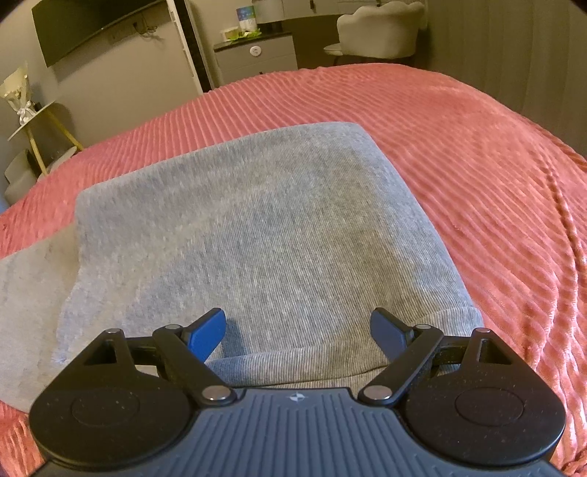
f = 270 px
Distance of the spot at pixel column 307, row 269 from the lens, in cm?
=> Around 16.3 cm.
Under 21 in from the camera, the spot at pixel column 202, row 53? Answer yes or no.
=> No
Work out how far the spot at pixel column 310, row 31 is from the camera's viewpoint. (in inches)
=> About 41.3 in.
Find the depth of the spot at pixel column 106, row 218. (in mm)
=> 202 mm, roughly.
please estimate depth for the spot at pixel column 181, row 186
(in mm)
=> Around 215 mm.
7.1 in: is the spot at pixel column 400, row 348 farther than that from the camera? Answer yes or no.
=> No
